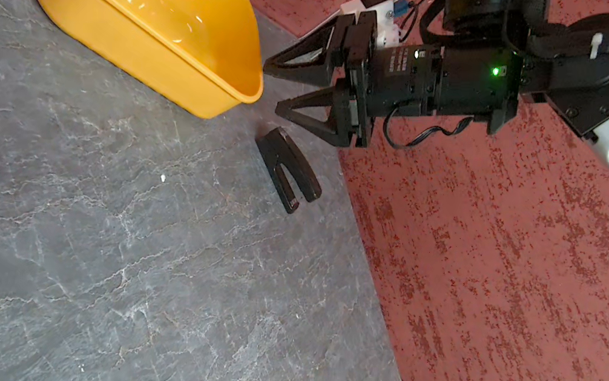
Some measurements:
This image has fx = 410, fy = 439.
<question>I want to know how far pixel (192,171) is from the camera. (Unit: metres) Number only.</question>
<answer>0.418</answer>
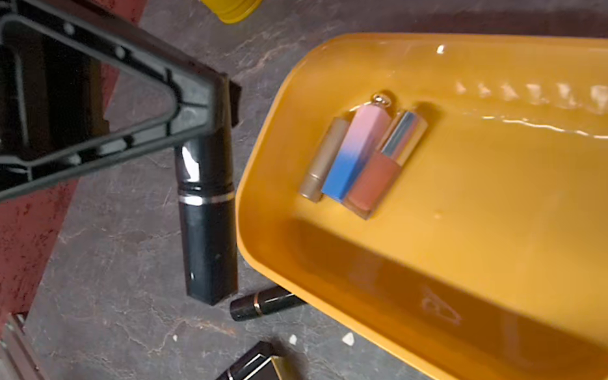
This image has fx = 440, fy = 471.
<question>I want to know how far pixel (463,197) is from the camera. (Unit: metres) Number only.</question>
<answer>0.306</answer>
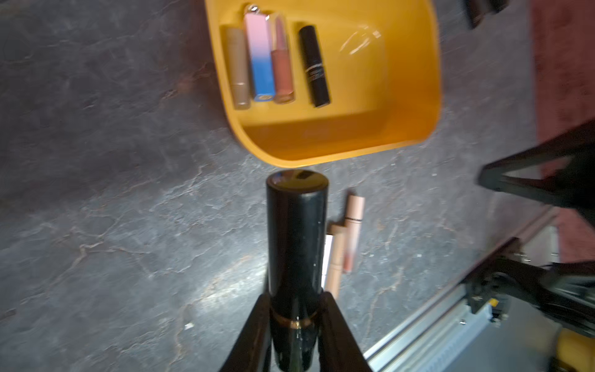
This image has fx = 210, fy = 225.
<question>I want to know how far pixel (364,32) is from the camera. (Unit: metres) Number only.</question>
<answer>0.268</answer>
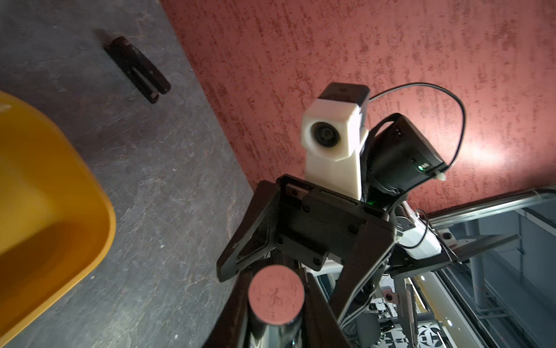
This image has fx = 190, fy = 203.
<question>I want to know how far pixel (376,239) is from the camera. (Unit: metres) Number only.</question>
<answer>0.131</answer>
